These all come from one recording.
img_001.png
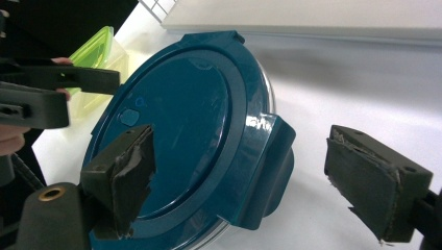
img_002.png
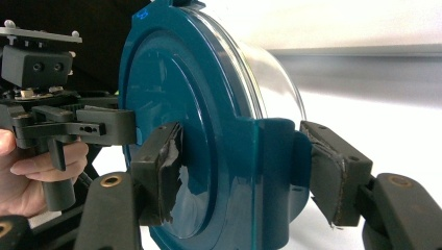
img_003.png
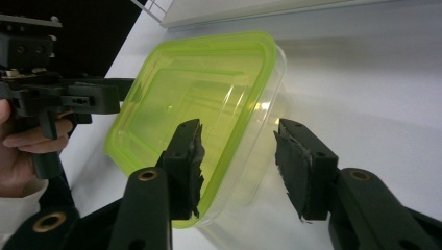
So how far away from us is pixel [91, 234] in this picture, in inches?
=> About 2.4 inches.
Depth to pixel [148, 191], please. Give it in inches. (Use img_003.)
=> About 2.5 inches.
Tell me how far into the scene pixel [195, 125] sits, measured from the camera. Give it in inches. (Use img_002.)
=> About 3.5 inches.
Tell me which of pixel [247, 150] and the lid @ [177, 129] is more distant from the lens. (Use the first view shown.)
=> The lid @ [177, 129].
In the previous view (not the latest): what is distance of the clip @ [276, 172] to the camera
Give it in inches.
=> About 2.9 inches.
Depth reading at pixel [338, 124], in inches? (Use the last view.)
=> About 5.0 inches.
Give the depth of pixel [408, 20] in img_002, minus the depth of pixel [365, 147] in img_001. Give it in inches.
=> 4.5 inches.
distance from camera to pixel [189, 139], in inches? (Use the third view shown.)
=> About 3.3 inches.
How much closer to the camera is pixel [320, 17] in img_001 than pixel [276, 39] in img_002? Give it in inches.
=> 4.1 inches.
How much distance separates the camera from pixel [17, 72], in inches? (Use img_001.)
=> About 7.3 inches.
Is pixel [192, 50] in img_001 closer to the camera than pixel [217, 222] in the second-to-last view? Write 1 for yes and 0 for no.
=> 0
